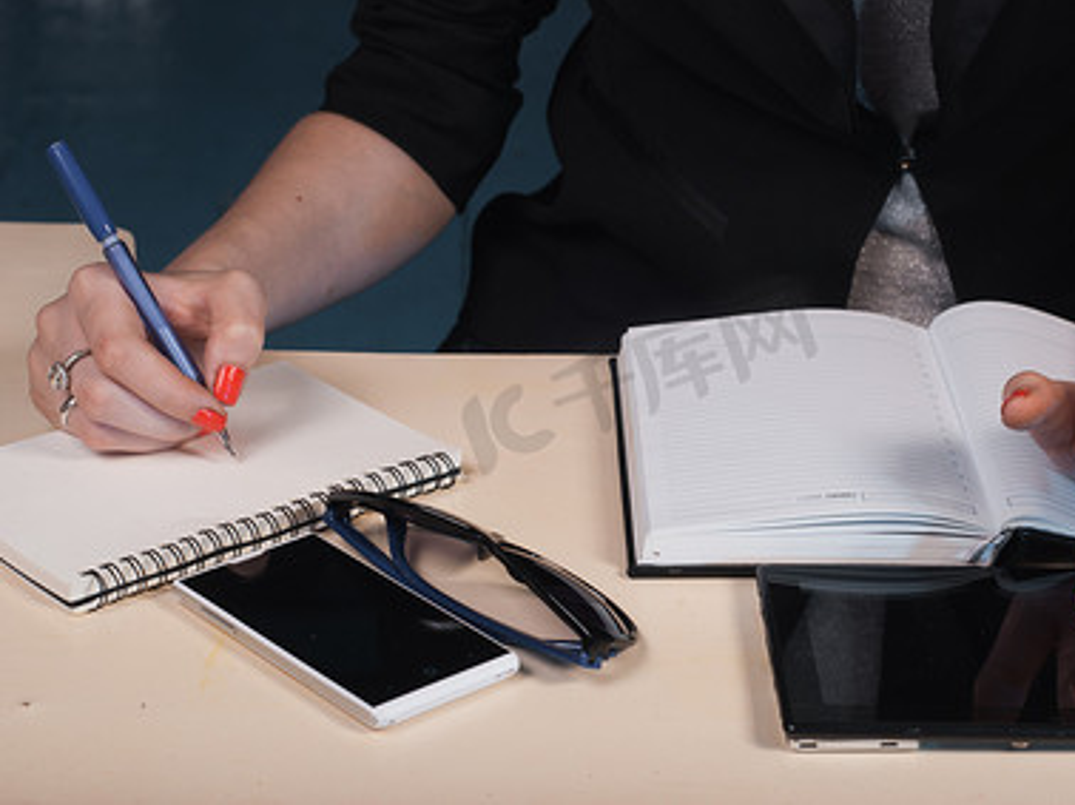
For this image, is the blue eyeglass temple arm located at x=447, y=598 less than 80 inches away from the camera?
Yes
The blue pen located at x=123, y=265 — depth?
40.8 inches
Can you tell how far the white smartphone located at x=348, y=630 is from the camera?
36.5 inches
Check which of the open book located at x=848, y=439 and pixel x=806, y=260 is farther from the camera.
Pixel x=806, y=260
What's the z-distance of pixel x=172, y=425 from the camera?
40.4 inches
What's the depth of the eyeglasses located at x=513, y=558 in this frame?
38.6 inches
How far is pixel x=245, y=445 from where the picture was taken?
41.4 inches
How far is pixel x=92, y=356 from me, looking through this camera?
41.0 inches
